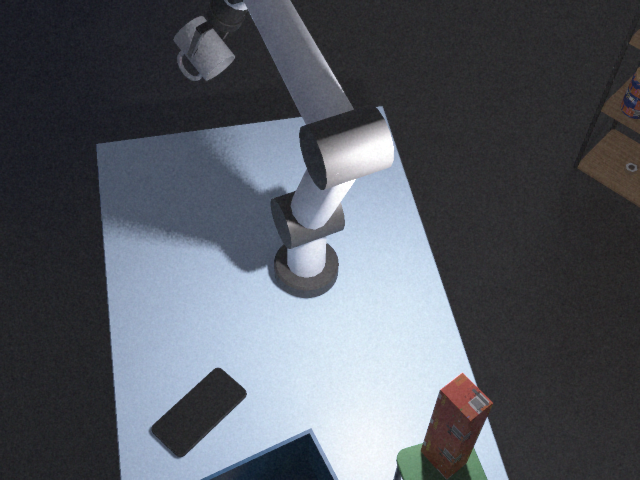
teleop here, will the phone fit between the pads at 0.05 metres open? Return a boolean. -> False
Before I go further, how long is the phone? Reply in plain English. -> 0.16 metres end to end.
